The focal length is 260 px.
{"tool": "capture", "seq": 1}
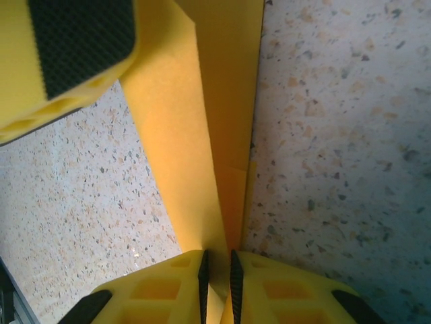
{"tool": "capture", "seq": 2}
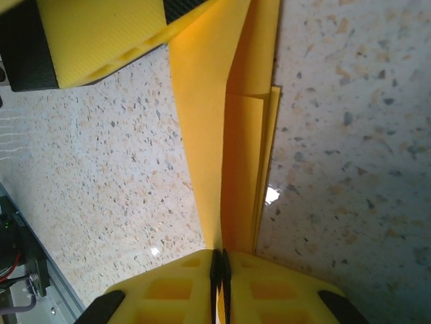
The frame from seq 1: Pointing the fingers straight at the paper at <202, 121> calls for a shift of 5 millimeters to the left and 51 millimeters up.
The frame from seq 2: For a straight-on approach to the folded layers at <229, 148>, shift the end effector 3 millimeters to the right and 40 millimeters up.
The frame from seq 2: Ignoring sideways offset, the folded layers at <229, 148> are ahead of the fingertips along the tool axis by 8 millimeters.
